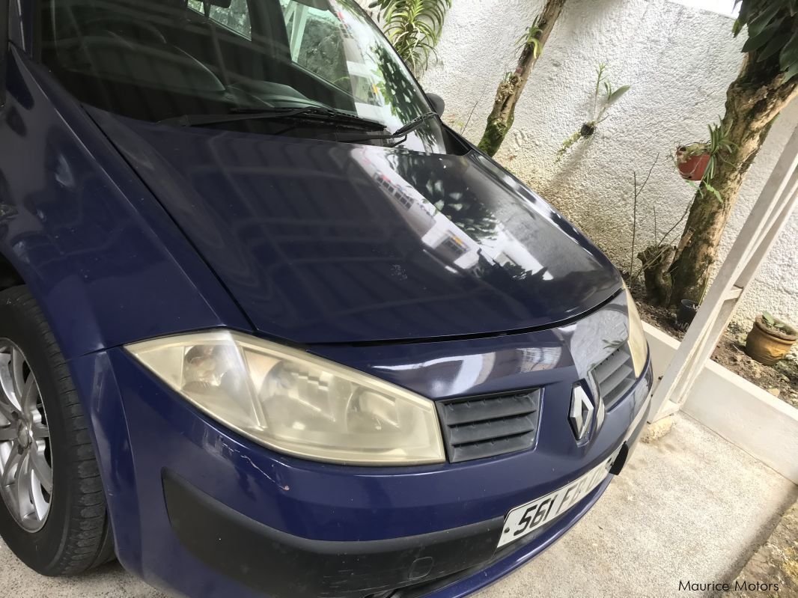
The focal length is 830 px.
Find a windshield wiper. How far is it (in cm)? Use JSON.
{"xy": [275, 114], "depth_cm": 245.5}
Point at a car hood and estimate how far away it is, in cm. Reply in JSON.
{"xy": [366, 236], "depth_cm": 212.2}
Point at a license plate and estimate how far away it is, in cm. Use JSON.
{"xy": [551, 504], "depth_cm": 205.2}
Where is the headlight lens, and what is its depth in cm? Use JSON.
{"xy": [297, 400], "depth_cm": 176.2}
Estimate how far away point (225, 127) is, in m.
2.319
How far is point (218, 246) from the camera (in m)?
1.876
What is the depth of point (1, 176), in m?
2.100
